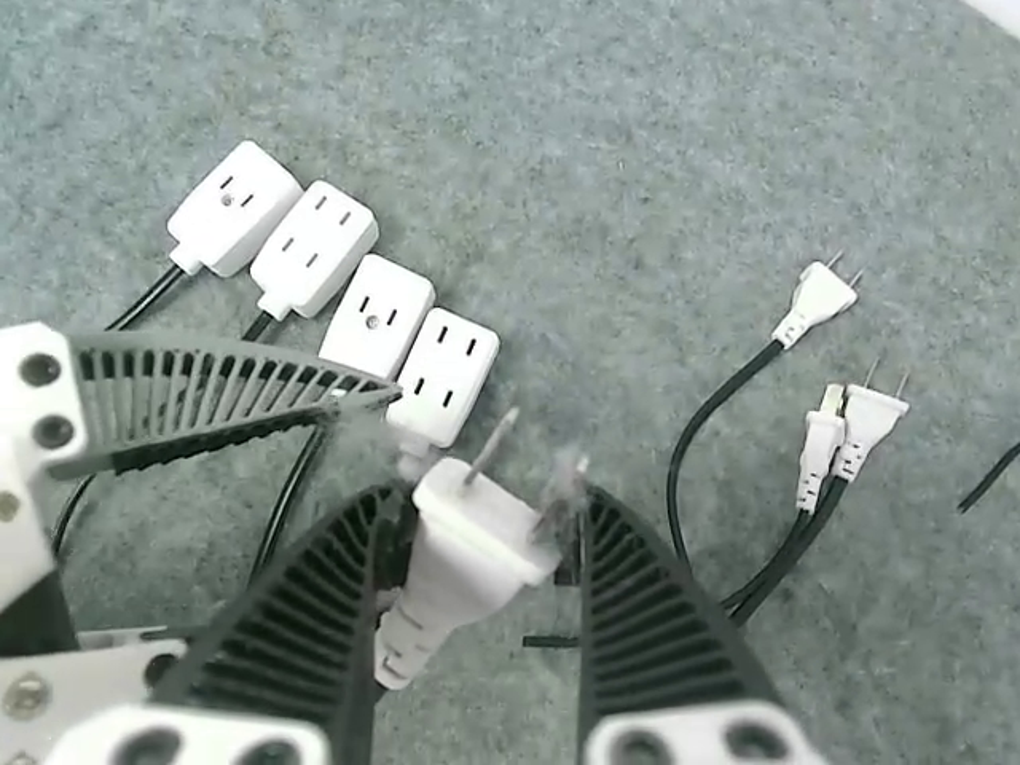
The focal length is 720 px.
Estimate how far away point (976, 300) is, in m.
0.315
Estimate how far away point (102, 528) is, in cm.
26.4
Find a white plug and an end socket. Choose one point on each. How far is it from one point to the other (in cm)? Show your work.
White plug: pixel (475, 550), depth: about 11.6 cm
End socket: pixel (447, 375), depth: about 26.8 cm
Offset in the image plane: about 3.7 cm
Depth offset = 26.8 - 11.6 = 15.2 cm
Straight-line distance = sqrt(offset in the image plane^2 + depth offset^2) = sqrt(3.7^2 + 15.2^2) = 15.6 cm
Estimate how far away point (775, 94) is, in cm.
33.4
